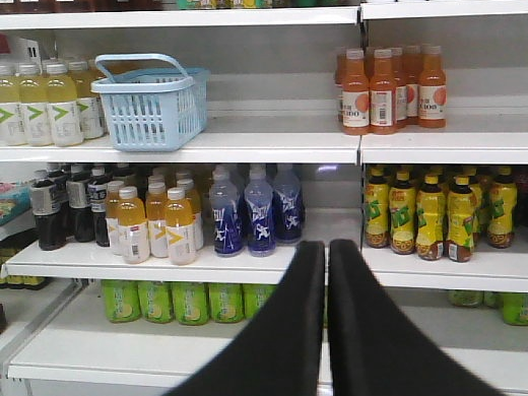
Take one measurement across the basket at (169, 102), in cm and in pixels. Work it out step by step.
Actual span ≈ 25.2 cm
Endpoints: (102, 102), (206, 102)
Span in the image = 206 - 102 = 104 px
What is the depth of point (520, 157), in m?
1.031
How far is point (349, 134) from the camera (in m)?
1.184
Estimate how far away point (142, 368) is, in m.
1.241
